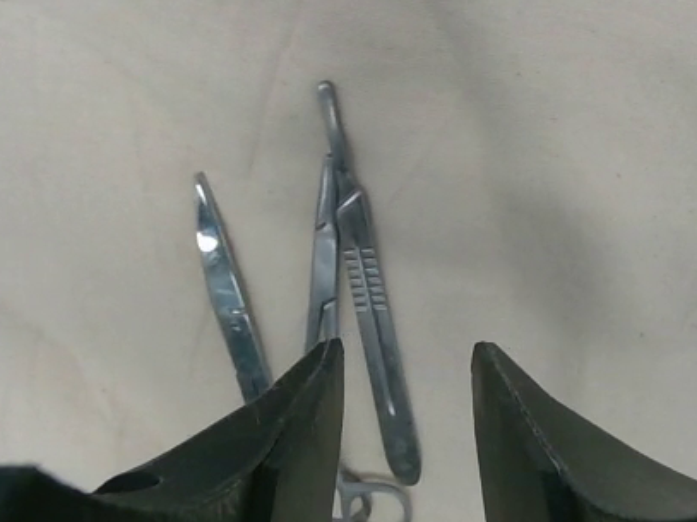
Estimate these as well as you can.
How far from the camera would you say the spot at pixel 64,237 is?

0.216m

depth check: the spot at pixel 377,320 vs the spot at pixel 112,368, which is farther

the spot at pixel 112,368

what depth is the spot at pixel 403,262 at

0.192m

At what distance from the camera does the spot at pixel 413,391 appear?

0.210m

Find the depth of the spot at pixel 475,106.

0.168m

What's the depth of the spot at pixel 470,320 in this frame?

0.195m

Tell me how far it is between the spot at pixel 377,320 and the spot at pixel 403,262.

0.021m

